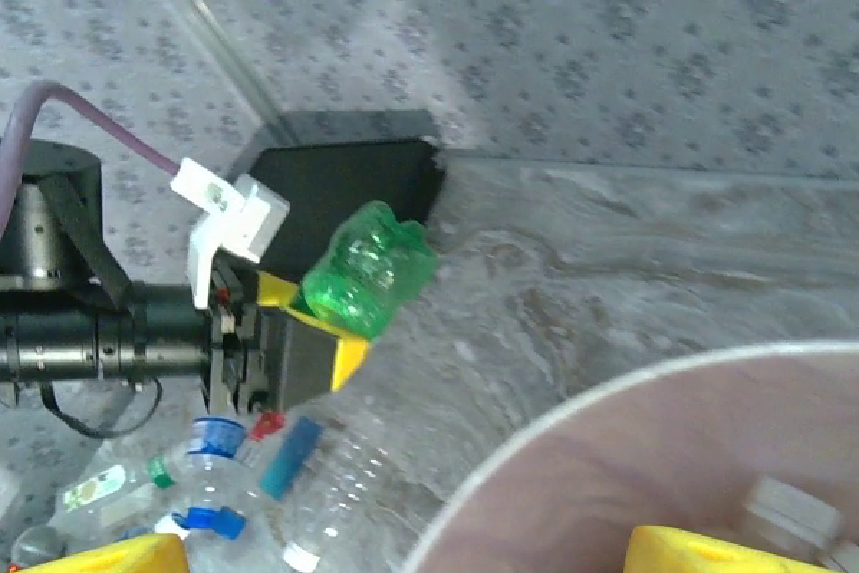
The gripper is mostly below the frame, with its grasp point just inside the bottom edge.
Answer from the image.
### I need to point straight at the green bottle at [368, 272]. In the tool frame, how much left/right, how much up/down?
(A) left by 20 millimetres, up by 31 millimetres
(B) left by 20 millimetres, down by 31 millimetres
B

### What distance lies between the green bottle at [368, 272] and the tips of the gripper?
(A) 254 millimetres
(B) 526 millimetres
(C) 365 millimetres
A

